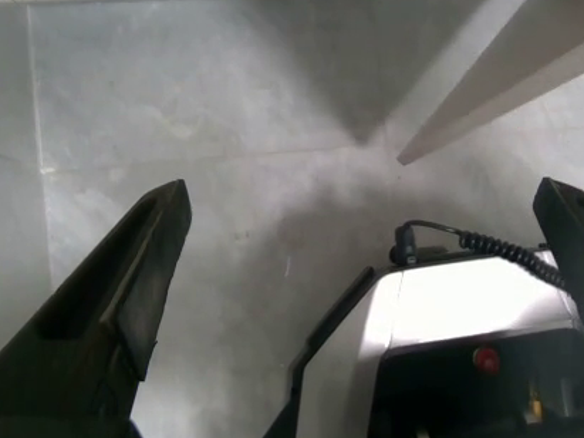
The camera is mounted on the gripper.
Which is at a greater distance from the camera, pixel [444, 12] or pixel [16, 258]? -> pixel [444, 12]
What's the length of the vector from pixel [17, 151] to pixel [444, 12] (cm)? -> 73.8
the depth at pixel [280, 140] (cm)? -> 79.5
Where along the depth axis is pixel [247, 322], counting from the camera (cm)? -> 79.1
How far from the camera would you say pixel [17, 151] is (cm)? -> 72.7
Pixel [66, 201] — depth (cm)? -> 78.5
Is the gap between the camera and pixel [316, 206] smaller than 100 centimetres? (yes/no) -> Yes
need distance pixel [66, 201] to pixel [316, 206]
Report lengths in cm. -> 40.9
